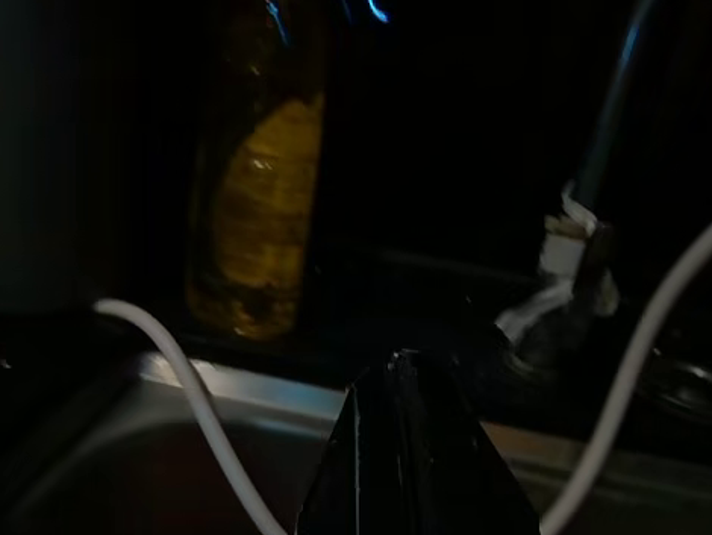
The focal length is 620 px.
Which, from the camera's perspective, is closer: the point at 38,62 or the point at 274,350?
the point at 38,62

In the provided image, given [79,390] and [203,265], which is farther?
[203,265]

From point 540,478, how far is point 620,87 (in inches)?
9.05

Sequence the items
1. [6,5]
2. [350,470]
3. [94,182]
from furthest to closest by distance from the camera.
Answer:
[94,182] → [6,5] → [350,470]

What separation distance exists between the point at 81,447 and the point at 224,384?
9.3 cm

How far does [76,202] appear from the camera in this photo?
0.373m

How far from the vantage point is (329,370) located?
39.2 centimetres

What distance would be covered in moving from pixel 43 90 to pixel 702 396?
44.2 centimetres

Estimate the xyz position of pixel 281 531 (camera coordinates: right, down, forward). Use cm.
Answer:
(-4.4, 15.4, 35.6)

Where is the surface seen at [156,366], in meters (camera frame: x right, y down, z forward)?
(-0.127, 0.062, 0.389)

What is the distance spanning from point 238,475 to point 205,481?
0.024m

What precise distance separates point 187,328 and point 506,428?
0.715 feet

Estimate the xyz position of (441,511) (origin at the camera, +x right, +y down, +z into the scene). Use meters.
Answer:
(0.010, 0.027, 0.069)

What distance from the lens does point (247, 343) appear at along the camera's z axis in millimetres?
411

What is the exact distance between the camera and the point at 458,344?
0.433 metres

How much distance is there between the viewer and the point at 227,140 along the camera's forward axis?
15.56 inches

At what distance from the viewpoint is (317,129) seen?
380 millimetres

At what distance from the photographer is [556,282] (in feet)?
1.209

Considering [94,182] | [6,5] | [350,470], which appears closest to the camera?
[350,470]

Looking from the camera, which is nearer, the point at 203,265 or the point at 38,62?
the point at 38,62

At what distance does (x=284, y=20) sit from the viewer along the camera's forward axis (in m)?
0.356

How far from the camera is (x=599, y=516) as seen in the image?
0.356m

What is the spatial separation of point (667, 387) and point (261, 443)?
10.48 inches
